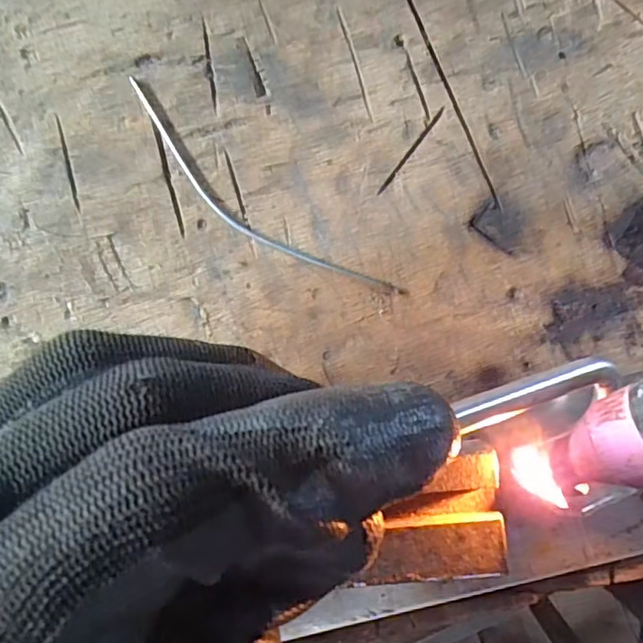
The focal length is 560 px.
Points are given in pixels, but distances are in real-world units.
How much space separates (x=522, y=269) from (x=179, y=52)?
0.379ft

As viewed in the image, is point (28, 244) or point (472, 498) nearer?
point (472, 498)

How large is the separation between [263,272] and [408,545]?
8.0 centimetres

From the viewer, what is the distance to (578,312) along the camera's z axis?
0.498 feet

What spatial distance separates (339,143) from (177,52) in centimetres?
5.5

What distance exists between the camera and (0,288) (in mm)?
162

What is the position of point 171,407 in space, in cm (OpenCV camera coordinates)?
(-2.3, 1.3, 8.6)

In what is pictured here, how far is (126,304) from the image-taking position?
0.525ft

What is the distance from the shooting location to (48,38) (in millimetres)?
166

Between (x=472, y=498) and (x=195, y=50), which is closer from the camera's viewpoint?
(x=472, y=498)

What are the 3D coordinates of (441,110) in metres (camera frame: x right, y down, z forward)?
(0.033, -0.059, 0.157)

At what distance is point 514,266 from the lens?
153 mm

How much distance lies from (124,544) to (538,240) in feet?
0.423

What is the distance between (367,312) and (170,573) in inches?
3.86

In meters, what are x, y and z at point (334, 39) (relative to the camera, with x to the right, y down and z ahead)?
(0.004, -0.080, 0.160)

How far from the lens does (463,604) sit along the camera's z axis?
0.494ft

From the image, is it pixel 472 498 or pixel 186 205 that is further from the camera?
pixel 186 205

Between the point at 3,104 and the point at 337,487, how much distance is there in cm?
15.4

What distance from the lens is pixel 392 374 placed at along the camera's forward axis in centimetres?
15.4

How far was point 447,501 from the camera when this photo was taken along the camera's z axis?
13.7cm

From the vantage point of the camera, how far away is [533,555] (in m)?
0.147
